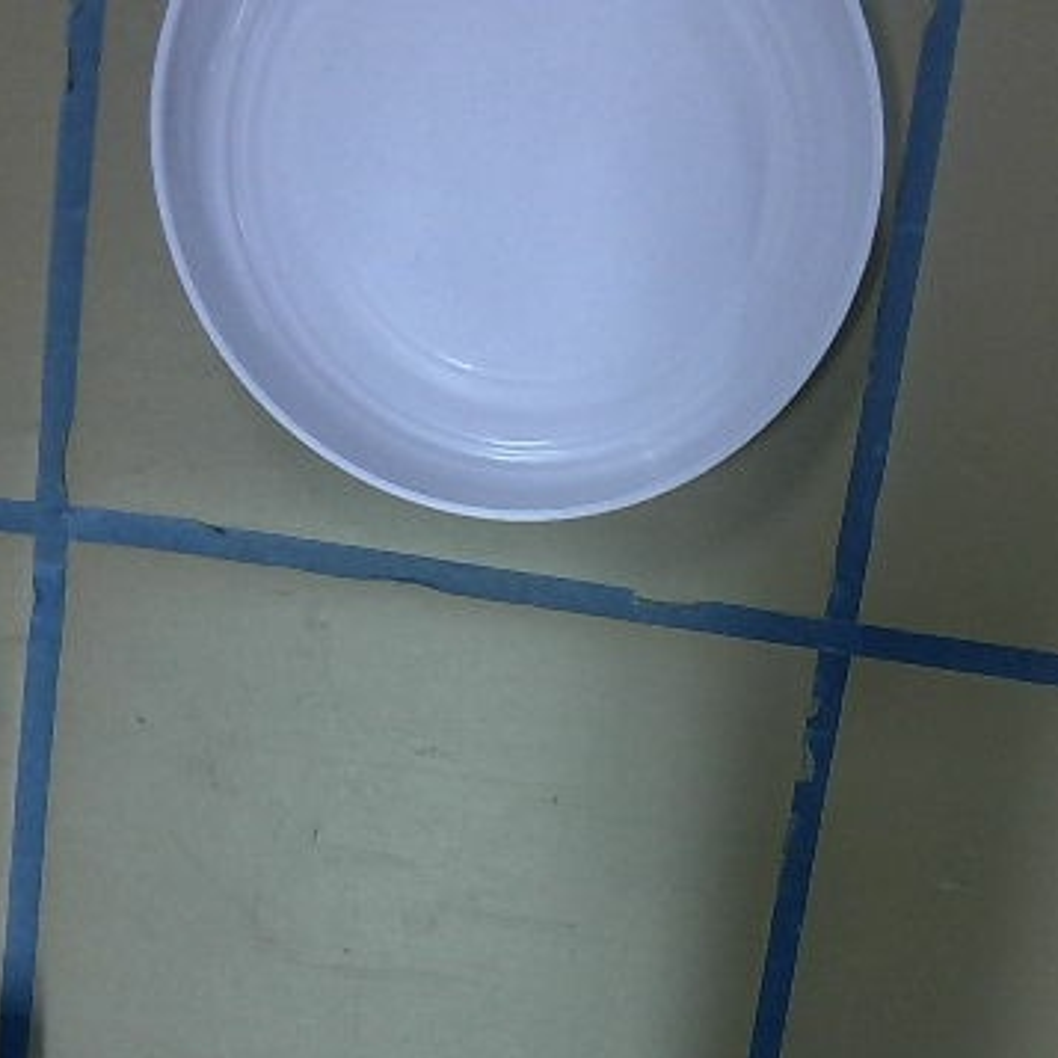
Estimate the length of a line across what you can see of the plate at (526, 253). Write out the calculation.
Real span: about 19.3 cm
Edges: (176, 259), (866, 259)
Span in the image = 866 - 176 = 690 px
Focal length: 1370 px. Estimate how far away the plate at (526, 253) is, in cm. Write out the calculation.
Distance from the camera = focal length * real span / span in the image = 1370 * 19.3 / 690 = 38.3 cm
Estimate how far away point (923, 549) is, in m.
0.421
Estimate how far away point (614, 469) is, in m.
0.403
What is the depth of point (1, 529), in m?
0.419
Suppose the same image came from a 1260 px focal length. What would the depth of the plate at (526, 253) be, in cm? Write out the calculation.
Distance from the camera = focal length * real span / span in the image = 1260 * 19.3 / 690 = 35.2 cm
